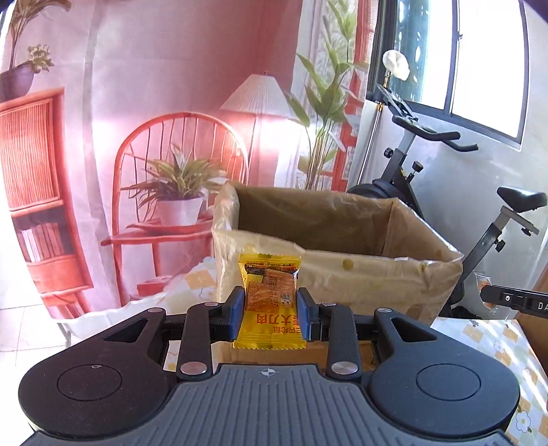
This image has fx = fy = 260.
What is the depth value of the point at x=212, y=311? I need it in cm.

10.1

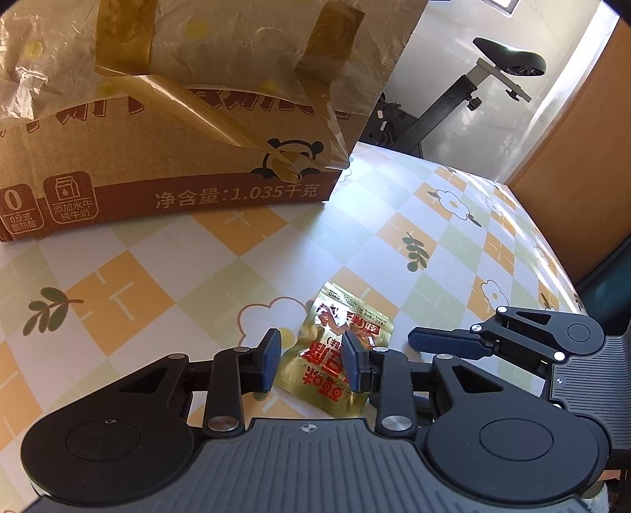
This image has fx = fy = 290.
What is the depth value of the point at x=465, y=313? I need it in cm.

22.8

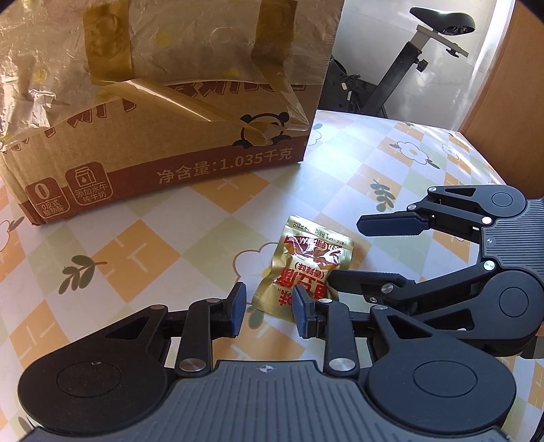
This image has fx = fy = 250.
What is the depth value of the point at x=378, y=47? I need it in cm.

83.3

